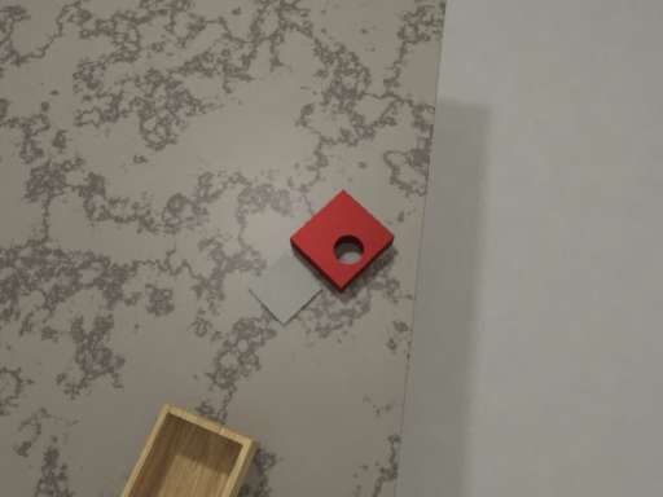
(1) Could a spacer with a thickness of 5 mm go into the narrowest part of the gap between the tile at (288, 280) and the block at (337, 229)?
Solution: Yes.
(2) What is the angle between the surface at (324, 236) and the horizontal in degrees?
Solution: 0
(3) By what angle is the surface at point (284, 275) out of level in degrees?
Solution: 0
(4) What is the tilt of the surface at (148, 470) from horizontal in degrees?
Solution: 89
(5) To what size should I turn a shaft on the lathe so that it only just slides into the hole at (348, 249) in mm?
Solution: 38
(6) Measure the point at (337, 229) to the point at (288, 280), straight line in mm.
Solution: 88
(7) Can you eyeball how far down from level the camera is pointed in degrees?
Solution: 71
